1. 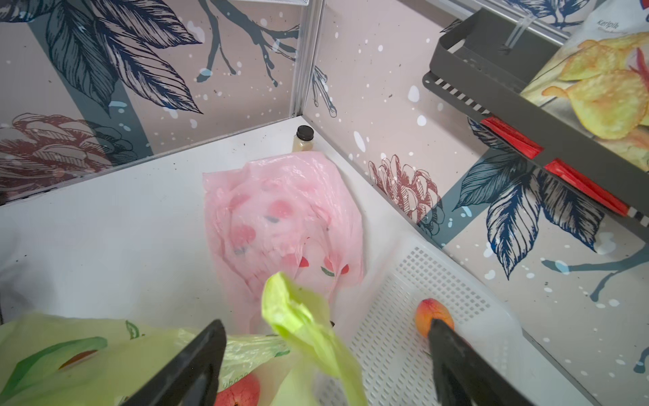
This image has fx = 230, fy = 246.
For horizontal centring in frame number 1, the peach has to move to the left.
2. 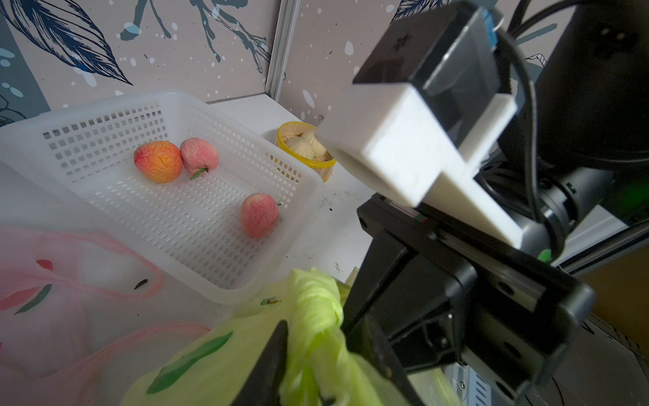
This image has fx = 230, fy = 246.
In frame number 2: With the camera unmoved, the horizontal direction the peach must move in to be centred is right.
